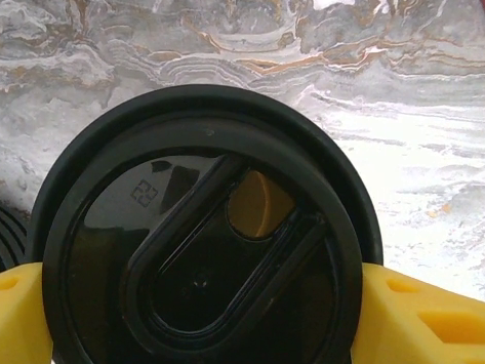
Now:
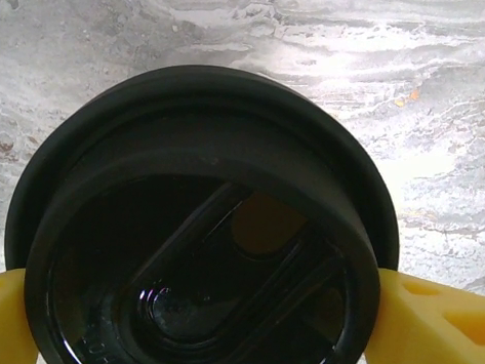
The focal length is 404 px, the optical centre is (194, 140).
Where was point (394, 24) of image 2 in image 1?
[424, 145]
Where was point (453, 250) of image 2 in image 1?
out of view
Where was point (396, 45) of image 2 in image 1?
[426, 163]
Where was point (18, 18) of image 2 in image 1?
hidden
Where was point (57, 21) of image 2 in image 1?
hidden
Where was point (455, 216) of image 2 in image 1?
out of view
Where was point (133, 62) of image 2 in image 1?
hidden
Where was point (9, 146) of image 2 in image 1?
hidden
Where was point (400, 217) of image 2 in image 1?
hidden
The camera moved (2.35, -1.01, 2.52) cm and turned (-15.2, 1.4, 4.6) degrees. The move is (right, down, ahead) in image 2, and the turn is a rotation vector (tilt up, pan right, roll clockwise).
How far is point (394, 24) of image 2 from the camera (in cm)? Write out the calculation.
In image 1: (424, 145)
Lens distortion: small
Corrected for the turn = (424, 145) rotated by (15.2, -1.4, -4.6) degrees = (415, 17)
Shift in x = 415 − 394 = 21 px
Pixels from centre = 415 − 194 = 221 px
Depth = (focal length × move right − pixels from centre × move ahead) ÷ shift = (404 × 2.35 − 221 × 2.52) ÷ 21 = (949.4 − 556.92) ÷ 21 = 392.48 ÷ 21 = 18.7 cm
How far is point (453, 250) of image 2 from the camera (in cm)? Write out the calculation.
In image 1: out of view, so can't triangulate
Estimated depth ≈ 21.0 cm
